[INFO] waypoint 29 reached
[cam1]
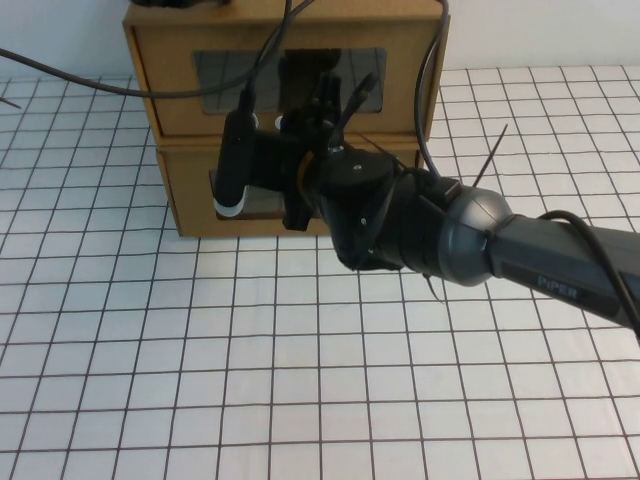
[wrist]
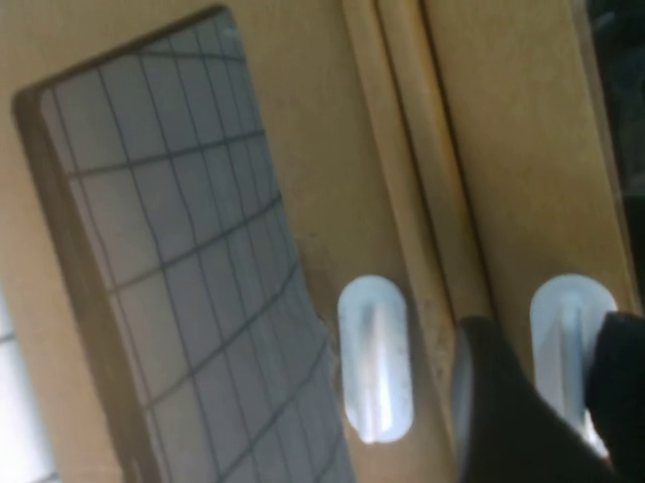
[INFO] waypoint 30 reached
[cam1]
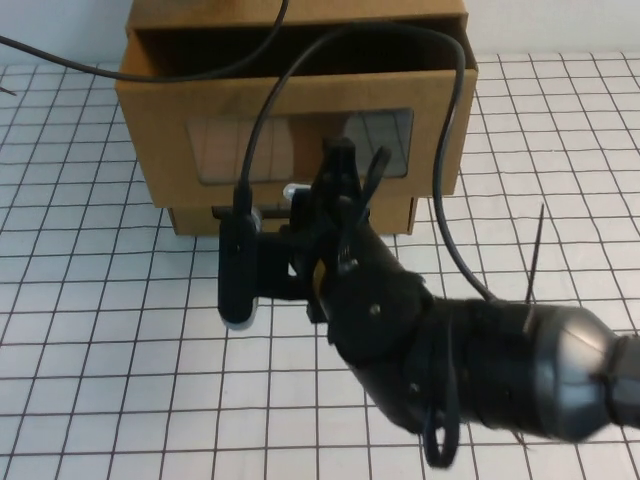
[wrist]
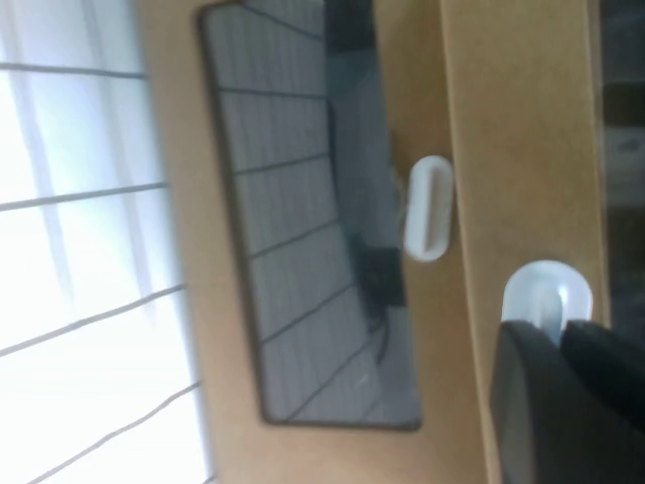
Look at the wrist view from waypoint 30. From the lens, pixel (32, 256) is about 23 cm away.
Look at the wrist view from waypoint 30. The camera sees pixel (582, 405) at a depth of 8 cm.
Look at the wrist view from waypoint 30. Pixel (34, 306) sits 23 cm from the camera.
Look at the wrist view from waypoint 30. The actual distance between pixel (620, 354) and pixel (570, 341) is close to 2 cm.
